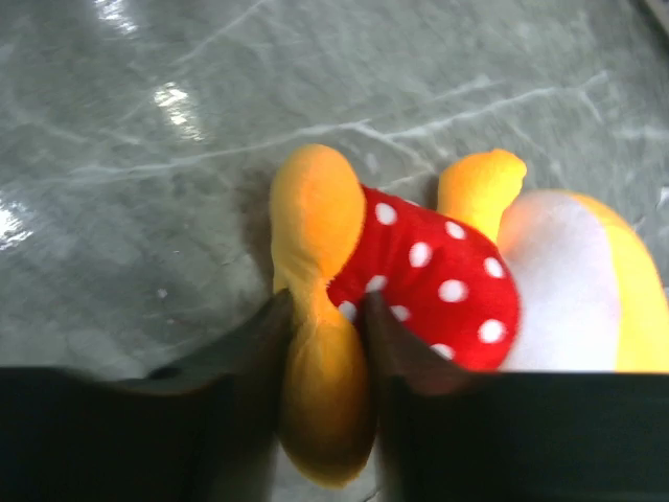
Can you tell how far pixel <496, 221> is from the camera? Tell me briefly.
6.4 inches.
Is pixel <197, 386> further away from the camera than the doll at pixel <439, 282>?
No
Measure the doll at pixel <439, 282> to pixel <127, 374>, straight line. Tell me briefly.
My estimate is 4.6 inches.
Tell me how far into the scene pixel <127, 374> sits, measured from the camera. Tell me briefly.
About 5.8 inches.
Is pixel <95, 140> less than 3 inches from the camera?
No
